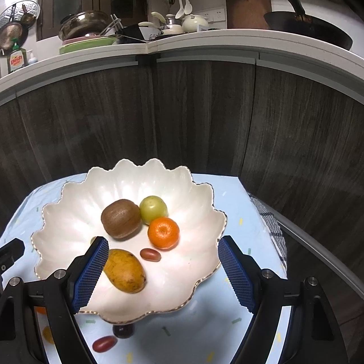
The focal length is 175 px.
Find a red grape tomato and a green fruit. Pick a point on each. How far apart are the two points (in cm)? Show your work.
Red grape tomato: at (151, 254), depth ≈ 23.7 cm
Green fruit: at (153, 210), depth ≈ 27.2 cm
Difference across the image ≈ 6.1 cm
Depth difference = 27.2 - 23.7 = 3.5 cm
Straight-line distance = √(difference across the image² + depth difference²) = √(6.1² + 3.5²) = 7.0 cm
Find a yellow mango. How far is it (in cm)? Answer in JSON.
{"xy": [125, 271], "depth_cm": 19.7}
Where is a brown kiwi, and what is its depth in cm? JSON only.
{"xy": [121, 218], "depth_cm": 25.0}
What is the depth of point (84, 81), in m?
0.402
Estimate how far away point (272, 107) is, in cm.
26.6
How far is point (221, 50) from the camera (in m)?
0.279
